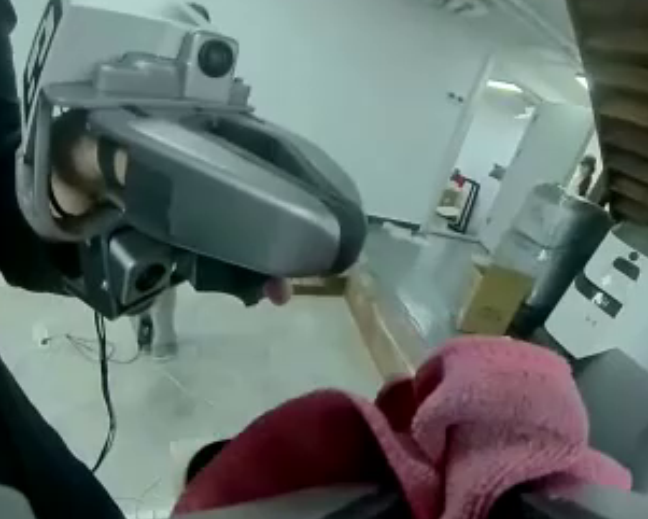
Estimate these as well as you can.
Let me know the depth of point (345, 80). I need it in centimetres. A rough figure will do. 295
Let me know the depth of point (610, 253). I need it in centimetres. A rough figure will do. 135
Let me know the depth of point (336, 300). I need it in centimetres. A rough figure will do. 261
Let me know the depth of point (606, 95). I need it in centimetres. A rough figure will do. 177
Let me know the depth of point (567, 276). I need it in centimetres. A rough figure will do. 189
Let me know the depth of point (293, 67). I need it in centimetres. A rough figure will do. 283
